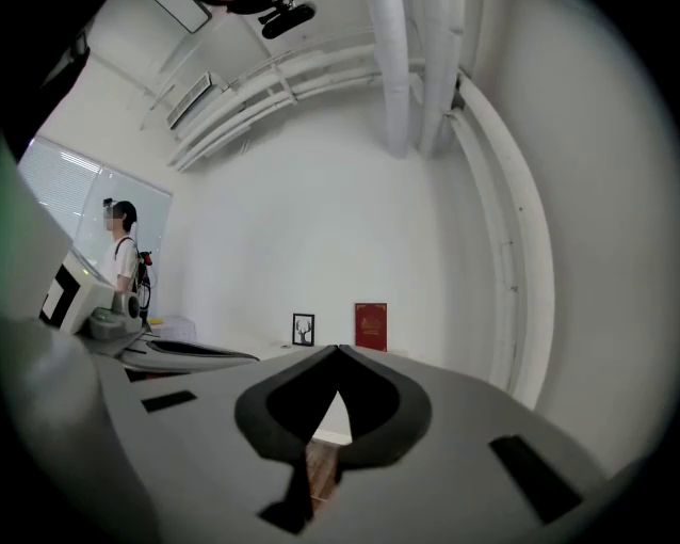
**Question:** How much more distant from the viewpoint is the spot at pixel (x=248, y=310) than the spot at pixel (x=444, y=305)?
A: 36 cm
B: 71 cm
**Answer:** A

**Question:** Checking: how far is the spot at pixel (x=195, y=266) from my camera right now?
A: 305 cm
B: 142 cm
C: 208 cm
**Answer:** B

**Question:** What distance is the spot at pixel (x=261, y=264) from the camera at?
A: 354 cm
B: 242 cm
C: 165 cm
D: 113 cm
**Answer:** D

**Question:** Estimate how far from the lens the spot at pixel (x=261, y=318) is.
A: 108 cm
B: 65 cm
C: 39 cm
**Answer:** A

**Question:** Which sits closer to the camera, the spot at pixel (x=251, y=250) or the spot at pixel (x=404, y=173), in this frame?
A: the spot at pixel (x=404, y=173)
B: the spot at pixel (x=251, y=250)
**Answer:** A

